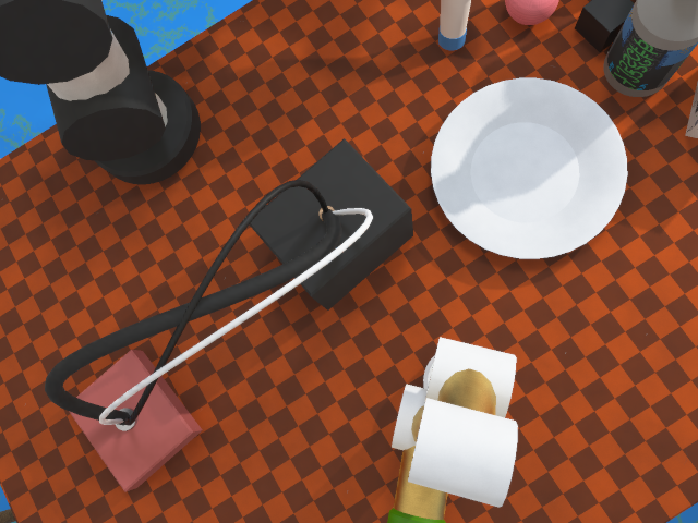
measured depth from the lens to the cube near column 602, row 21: 0.634 m.
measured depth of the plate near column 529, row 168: 0.649 m.
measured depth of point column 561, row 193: 0.640 m.
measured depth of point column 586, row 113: 0.640 m.
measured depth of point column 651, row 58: 0.583 m.
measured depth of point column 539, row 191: 0.643 m.
